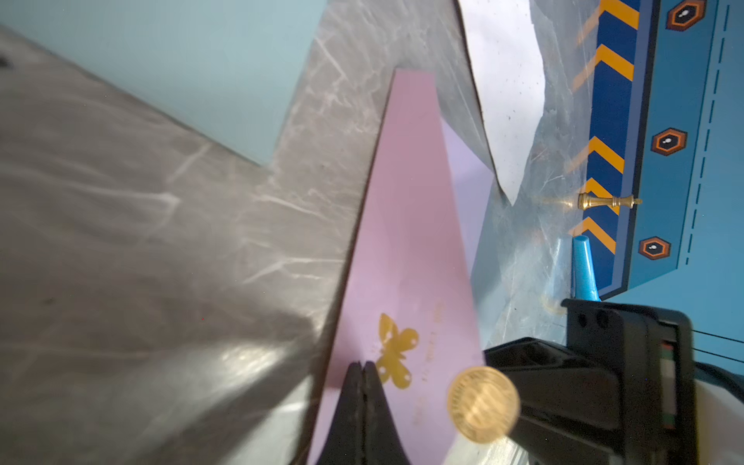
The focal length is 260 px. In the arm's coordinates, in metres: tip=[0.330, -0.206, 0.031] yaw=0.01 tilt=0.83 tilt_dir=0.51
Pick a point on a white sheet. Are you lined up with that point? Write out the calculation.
White sheet: at (500, 31)
Spot straight below the gripper: (342, 360)
Offset right in the picture: about 0.146 m
Offset up in the picture: about 0.170 m
Picture right, in the arm's axes = (cos(yaw), sin(yaw)) = (cos(0.01), sin(0.01)) = (1.000, 0.010)
Picture up, in the arm's axes = (-sin(yaw), cos(yaw)) = (-0.010, 1.000)
Move = offset right * picture right + offset up * picture up = 0.146 * (1.000, 0.010) + 0.170 * (-0.010, 1.000) = (0.144, 0.171) m
New position = tip + move = (0.330, -0.206) + (0.144, 0.171) = (0.474, -0.035) m
Length of the move = sqrt(0.144^2 + 0.171^2) = 0.224 m
Lined up (within 0.02 m)? 0.224 >= 0.02, so no
